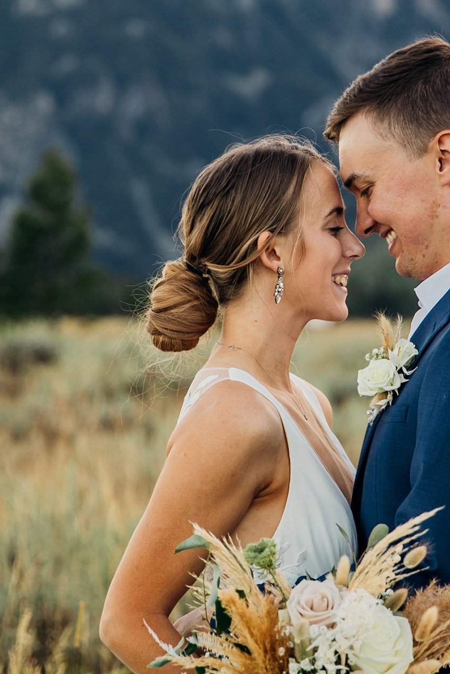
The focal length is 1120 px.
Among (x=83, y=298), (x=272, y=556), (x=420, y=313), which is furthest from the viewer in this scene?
(x=83, y=298)

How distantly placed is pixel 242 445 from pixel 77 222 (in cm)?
3383

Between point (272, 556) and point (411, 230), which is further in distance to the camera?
point (411, 230)

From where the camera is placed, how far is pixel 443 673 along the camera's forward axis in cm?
206

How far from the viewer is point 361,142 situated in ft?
8.75

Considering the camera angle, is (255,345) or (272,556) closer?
(272,556)

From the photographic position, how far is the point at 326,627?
1.89 m

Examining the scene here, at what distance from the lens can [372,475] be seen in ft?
7.95

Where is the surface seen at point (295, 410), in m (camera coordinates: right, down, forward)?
(0.18, 0.18, 2.79)

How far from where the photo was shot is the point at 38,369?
47.1 feet

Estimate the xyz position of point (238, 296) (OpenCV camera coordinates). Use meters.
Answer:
(0.04, -0.11, 2.90)

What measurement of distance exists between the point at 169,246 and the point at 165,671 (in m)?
1.11

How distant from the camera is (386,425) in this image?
94.2 inches

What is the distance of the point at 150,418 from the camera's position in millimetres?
10945

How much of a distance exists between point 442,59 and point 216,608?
137 cm

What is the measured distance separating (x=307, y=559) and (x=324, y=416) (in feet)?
2.19

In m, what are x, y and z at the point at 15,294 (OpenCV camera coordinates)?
(-6.01, -1.25, 32.72)

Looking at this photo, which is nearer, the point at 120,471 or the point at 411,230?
the point at 411,230

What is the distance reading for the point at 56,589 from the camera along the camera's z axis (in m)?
5.71

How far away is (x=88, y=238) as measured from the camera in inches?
1435

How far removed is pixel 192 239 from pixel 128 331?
2.68 ft

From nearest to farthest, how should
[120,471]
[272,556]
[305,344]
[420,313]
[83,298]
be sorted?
1. [272,556]
2. [420,313]
3. [120,471]
4. [305,344]
5. [83,298]

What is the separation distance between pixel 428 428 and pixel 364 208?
74 cm
